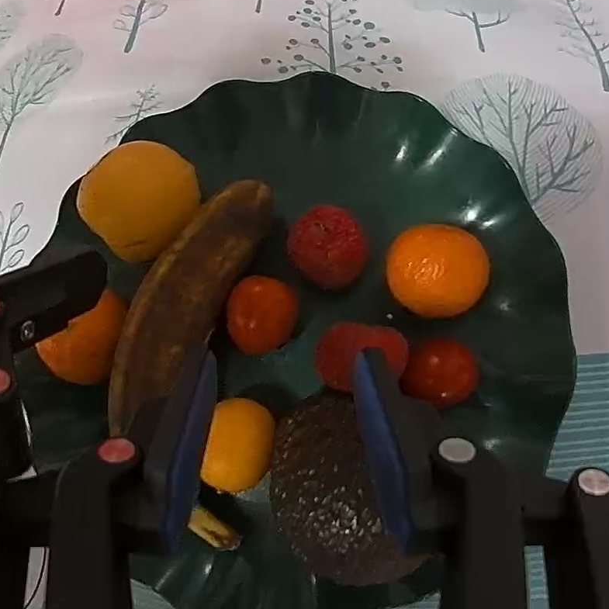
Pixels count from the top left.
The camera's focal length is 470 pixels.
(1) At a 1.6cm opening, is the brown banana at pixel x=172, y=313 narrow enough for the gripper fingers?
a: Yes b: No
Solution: b: No
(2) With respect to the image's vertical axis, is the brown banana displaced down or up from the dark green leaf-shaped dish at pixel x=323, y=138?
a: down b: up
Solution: a: down
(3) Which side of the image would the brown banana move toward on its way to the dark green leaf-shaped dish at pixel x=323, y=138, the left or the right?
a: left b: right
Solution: b: right
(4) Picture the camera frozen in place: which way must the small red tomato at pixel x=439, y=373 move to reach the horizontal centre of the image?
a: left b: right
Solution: a: left
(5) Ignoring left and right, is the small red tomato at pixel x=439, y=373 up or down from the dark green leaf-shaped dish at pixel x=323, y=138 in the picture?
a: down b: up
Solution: a: down
